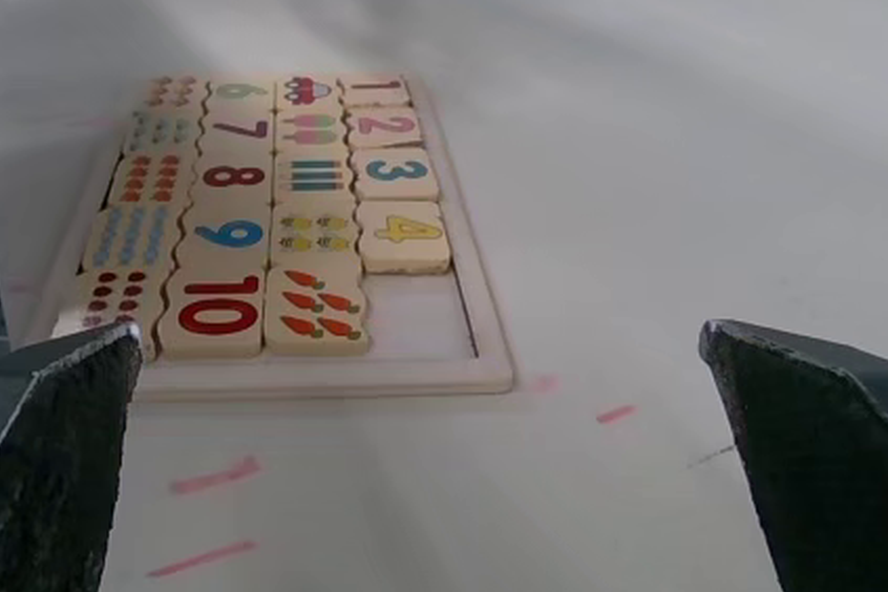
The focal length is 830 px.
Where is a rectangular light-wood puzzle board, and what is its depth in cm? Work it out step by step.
Location: (271, 223)
Opposite edges: (66, 240), (471, 232)
Size in the image = √((471 − 66)² + (240 − 232)²) = 405 px
True size ≈ 13.2 cm
Depth = focal length × true size / size in the image = 830 × 13.2 / 405 = 27.1 cm
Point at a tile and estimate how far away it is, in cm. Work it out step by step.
Location: (402, 240)
Opposite edges: (360, 238), (446, 238)
Size in the image = 446 − 360 = 86 px
True size ≈ 2.8 cm
Depth = focal length × true size / size in the image = 830 × 2.8 / 86 = 27.0 cm
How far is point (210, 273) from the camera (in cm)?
25.3
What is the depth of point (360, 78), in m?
0.378
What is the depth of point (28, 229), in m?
0.276
